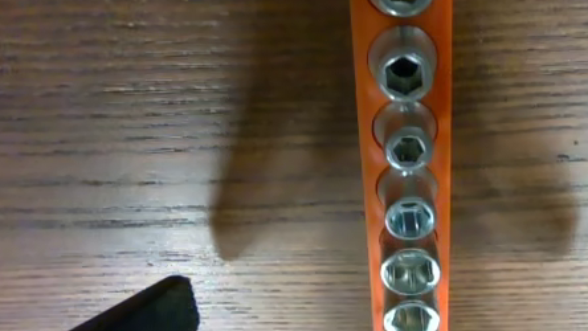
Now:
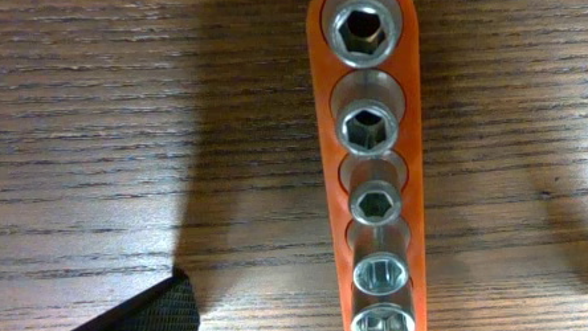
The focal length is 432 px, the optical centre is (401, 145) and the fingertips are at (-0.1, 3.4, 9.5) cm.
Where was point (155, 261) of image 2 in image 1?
[194, 214]
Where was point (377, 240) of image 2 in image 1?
[408, 185]
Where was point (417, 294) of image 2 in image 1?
[442, 246]
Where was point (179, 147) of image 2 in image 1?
[222, 103]
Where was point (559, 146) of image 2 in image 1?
[580, 110]
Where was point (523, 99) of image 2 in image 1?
[547, 63]
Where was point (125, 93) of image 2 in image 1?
[175, 50]
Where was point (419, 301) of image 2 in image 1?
[443, 252]
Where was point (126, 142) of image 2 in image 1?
[173, 97]
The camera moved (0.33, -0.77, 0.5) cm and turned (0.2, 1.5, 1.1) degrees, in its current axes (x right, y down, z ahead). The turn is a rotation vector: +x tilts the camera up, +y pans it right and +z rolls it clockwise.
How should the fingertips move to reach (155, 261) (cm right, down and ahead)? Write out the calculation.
Match in image 1: (194, 214)
Lens distortion: small
Corrected for the turn = (194, 214) rotated by (-0.2, -1.5, -1.1) degrees = (181, 221)
Shift in y = 221 - 261 = -40 px
Pixels from centre = 221 - 145 = 76 px
Depth = (focal length * move down - pixels from centre * move ahead) / shift = (432 * (-0.77) - 76 * 0.5) / (-40) = (-332.64 - 38) / (-40) = -370.64 / (-40) = 9.3 cm
Right of the camera = (x - centre x) * depth / focal length = (155 - 401) * 9.3 / 432 = -5.3 cm
Down from the camera = (y - centre y) * depth / focal length = (261 - 145) * 9.3 / 432 = 2.5 cm
From the fingertips = (right, down, depth) - fingertips = (-5.3, 2.5, 9.3) - (-0.1, 3.4, 9.5) = (-5.2, -0.9, -0.2) cm
Between the fingers? no
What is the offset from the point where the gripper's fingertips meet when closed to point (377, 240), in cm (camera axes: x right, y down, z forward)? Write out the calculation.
Match in image 1: (408, 185)
Lens distortion: small
Corrected for the turn = (408, 185) rotated by (-0.2, -1.5, -1.1) degrees = (397, 186)
Shift in y = 186 - 240 = -54 px
Pixels from centre = 186 - 145 = 41 px
Depth = (focal length * move down - pixels from centre * move ahead) / shift = (432 * (-0.77) - 41 * 0.5) / (-54) = (-332.64 - 20.5) / (-54) = -353.14 / (-54) = 6.5 cm
Right of the camera = (x - centre x) * depth / focal length = (377 - 401) * 6.5 / 432 = -0.4 cm
Down from the camera = (y - centre y) * depth / focal length = (240 - 145) * 6.5 / 432 = 1.4 cm
From the fingertips = (right, down, depth) - fingertips = (-0.4, 1.4, 6.5) - (-0.1, 3.4, 9.5) = (-0.3, -2.0, -3.0) cm
Between the fingers? no
